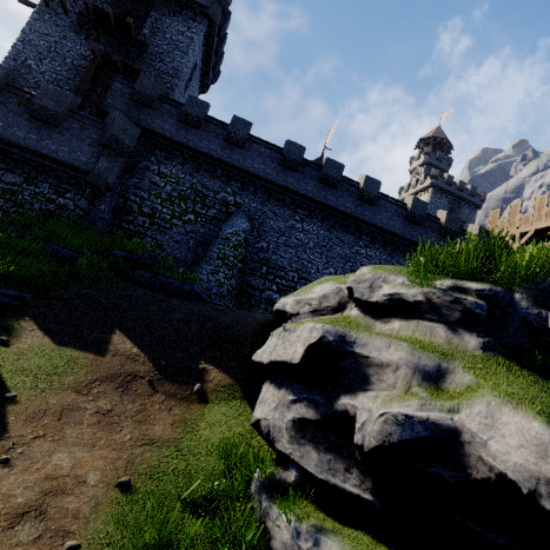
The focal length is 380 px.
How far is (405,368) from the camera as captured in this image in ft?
20.6

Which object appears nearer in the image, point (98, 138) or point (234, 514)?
point (234, 514)

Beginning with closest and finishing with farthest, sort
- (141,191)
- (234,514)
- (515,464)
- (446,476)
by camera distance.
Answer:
1. (515,464)
2. (446,476)
3. (234,514)
4. (141,191)

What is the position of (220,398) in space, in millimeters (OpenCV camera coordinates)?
(-1534, 3550, 11431)

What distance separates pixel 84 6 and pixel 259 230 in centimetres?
1938

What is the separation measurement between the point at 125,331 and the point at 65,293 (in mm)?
2730

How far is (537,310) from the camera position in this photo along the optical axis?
654cm

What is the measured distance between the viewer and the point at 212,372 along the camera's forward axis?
39.8 ft

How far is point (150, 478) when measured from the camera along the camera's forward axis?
8.05 m

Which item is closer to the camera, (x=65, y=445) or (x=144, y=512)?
(x=144, y=512)

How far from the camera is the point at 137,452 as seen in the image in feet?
28.1

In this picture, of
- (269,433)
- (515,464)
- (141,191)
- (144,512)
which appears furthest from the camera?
(141,191)

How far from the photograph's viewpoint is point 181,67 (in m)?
26.3

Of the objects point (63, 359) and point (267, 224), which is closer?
point (63, 359)

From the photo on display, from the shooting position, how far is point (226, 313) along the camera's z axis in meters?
16.0

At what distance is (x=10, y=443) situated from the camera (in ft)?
24.5

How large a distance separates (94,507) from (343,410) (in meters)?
4.53

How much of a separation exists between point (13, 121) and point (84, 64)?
28.5 feet

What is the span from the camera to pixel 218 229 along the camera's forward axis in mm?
24045

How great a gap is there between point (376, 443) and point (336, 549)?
70.5 inches

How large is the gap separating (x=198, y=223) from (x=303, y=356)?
58.7ft

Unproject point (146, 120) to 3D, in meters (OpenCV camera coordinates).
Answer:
(-7.86, -9.58, 23.05)

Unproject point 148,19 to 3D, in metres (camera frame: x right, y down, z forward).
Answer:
(-8.83, -18.06, 25.74)
